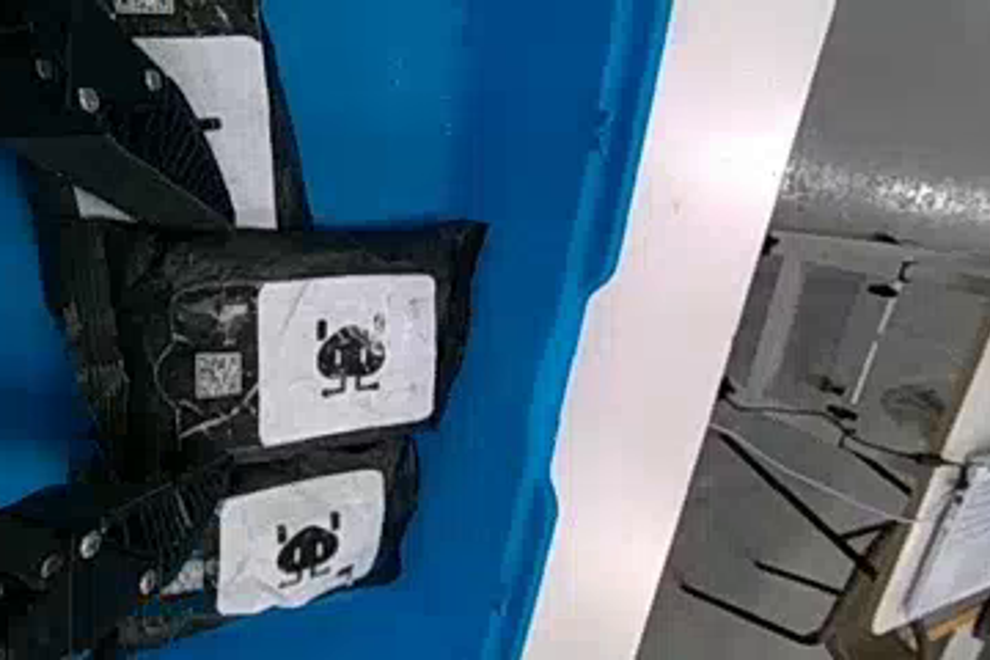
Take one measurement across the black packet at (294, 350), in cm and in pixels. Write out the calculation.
Physical size ≈ 12.9 cm
Edge pixels: (83, 350), (463, 350)
Size in pixels = 463 - 83 = 380 px
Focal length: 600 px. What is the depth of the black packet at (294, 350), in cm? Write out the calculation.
Distance from the camera = focal length * physical size / size in pixels = 600 * 12.9 / 380 = 20.4 cm
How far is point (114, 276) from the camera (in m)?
0.17
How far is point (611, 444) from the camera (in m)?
0.35
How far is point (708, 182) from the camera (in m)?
0.31
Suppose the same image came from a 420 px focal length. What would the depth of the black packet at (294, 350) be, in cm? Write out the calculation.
Distance from the camera = focal length * physical size / size in pixels = 420 * 12.9 / 380 = 14.3 cm
